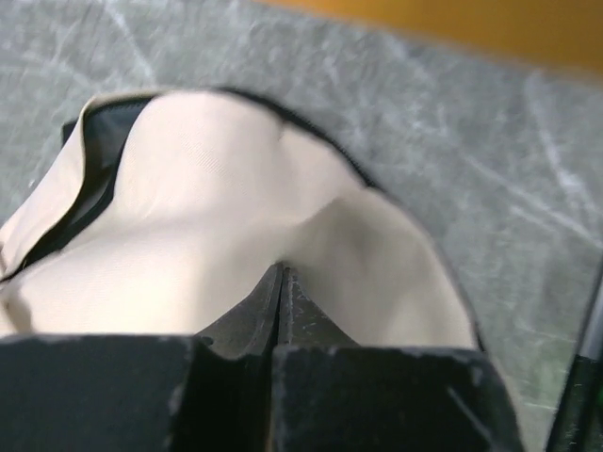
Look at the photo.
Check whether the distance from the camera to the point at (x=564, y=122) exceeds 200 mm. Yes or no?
Yes
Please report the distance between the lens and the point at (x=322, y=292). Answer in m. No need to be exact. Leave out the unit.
0.16
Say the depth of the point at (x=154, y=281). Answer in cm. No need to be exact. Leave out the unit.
17
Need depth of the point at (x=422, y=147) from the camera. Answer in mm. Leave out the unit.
282
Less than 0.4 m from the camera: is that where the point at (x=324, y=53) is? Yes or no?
Yes
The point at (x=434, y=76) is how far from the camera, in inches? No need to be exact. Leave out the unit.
11
